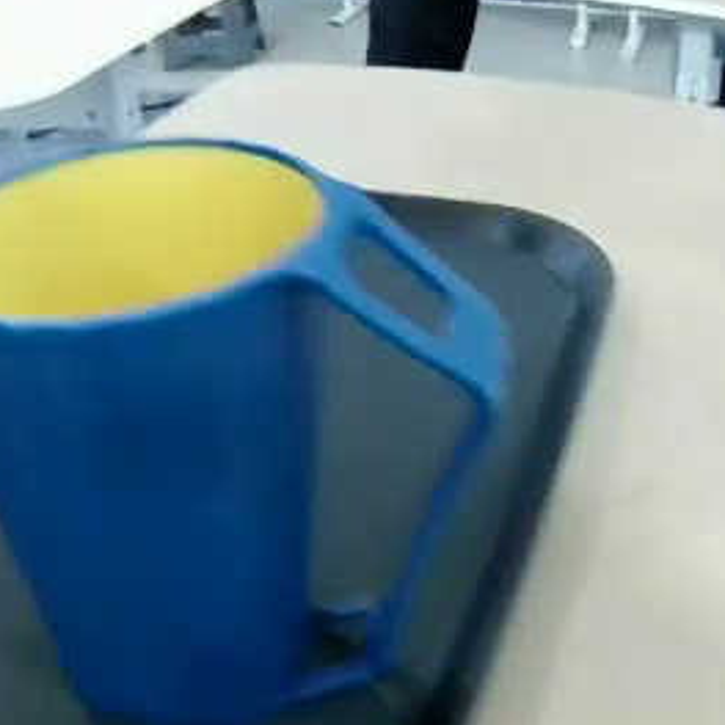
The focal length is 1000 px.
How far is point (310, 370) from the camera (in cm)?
17.8
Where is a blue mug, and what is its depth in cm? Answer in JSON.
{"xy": [128, 456], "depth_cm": 16.8}
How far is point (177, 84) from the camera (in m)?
3.408
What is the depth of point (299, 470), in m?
0.191
